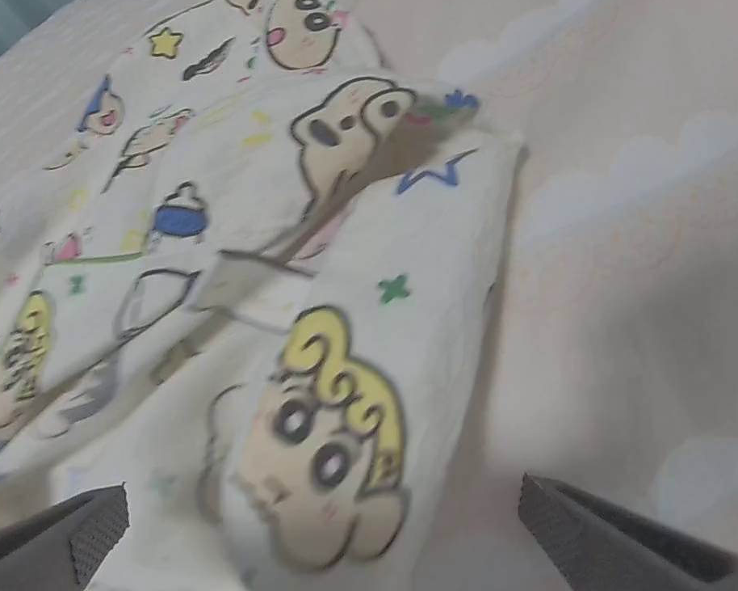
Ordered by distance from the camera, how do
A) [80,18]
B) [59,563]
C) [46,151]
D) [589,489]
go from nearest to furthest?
[59,563] < [589,489] < [46,151] < [80,18]

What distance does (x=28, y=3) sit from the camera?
857 millimetres

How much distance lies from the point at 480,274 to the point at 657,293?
0.042 metres

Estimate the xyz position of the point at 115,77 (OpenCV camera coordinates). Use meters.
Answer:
(-0.146, -0.129, 0.200)

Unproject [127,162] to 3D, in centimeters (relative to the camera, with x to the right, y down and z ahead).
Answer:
(-11.9, -6.7, 18.1)

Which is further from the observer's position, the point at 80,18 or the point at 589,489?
the point at 80,18

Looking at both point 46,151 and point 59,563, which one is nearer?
point 59,563

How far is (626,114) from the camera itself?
0.110m

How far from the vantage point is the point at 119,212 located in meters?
0.163

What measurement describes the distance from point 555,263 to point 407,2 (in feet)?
0.480

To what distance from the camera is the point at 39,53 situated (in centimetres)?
51.9

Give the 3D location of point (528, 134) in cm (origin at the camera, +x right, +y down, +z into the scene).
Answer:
(4.8, -4.7, 11.7)

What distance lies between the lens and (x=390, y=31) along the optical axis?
16.6cm

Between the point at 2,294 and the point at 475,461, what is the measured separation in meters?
0.234

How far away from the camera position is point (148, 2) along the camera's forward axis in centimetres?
39.6

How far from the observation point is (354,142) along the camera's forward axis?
120 mm

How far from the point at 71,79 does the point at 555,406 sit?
50.7 cm

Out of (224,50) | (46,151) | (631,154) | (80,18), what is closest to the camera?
(631,154)

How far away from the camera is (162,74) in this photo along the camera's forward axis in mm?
208

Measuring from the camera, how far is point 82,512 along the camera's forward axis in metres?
0.066

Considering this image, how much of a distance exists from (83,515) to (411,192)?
0.345 feet

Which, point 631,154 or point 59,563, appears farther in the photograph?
point 631,154

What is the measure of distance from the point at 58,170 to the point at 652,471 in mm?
294
